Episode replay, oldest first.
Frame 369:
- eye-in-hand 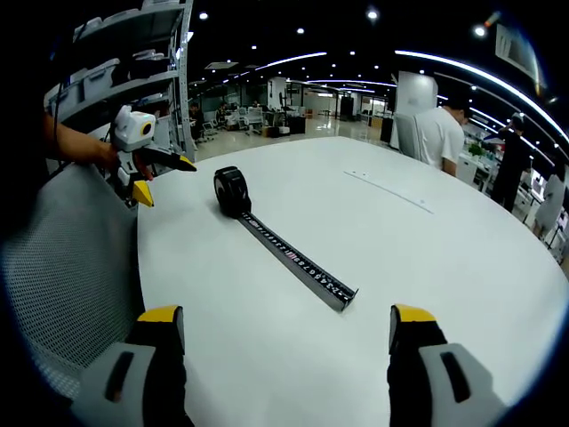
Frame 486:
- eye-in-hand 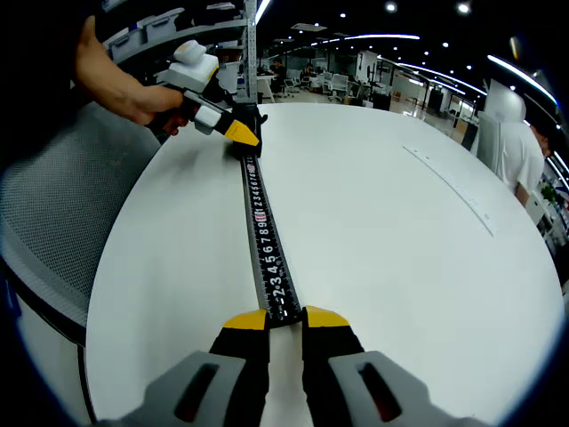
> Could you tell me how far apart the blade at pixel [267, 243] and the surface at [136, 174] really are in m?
0.338
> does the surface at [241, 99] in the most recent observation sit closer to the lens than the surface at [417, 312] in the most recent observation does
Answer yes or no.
no
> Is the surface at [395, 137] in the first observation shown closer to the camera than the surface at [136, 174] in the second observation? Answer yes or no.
no
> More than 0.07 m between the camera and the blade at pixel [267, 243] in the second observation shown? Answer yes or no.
yes
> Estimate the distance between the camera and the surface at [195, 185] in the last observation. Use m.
0.237
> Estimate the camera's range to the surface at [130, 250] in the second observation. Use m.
0.157
